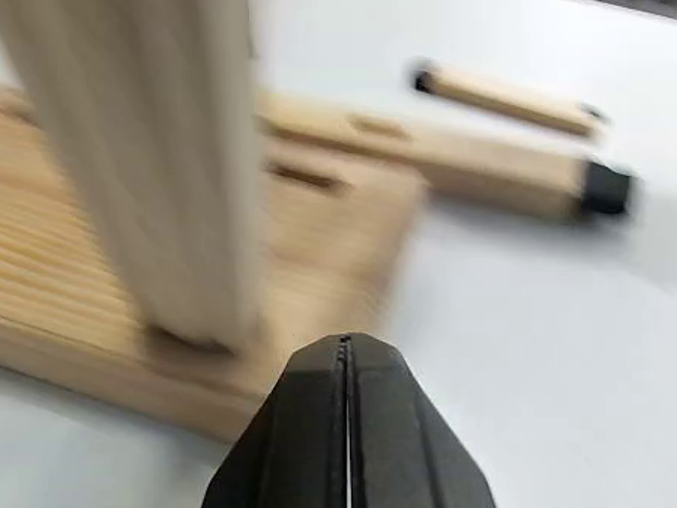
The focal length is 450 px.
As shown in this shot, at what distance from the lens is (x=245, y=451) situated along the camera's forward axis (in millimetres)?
63

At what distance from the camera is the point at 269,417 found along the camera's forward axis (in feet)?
0.219

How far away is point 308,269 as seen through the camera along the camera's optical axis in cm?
15.2

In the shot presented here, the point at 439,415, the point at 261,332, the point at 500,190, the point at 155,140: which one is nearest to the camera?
the point at 439,415

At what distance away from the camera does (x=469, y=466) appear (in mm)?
60

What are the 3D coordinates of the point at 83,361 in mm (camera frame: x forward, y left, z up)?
(128, 74, -31)

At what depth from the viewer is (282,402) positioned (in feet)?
0.226

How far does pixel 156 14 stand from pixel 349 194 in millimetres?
116

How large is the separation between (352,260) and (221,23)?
92 mm

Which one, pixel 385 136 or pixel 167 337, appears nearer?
pixel 167 337

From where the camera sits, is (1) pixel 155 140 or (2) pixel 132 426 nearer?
(1) pixel 155 140

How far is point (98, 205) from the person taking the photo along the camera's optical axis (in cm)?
9.6

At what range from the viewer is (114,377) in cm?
12.8

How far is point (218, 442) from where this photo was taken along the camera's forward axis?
130 mm

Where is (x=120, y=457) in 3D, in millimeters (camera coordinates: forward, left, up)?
(124, 63, -58)

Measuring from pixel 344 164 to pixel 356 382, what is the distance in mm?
151

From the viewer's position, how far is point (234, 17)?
75mm

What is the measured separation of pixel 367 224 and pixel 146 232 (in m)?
0.087

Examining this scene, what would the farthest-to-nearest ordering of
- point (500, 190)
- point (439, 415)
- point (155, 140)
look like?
point (500, 190) > point (155, 140) > point (439, 415)

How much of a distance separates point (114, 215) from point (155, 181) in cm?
1.4

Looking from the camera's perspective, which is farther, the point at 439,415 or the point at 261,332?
the point at 261,332

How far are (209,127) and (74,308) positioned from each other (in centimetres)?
8.0

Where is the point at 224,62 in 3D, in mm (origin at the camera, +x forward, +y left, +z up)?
(77, 18, 30)
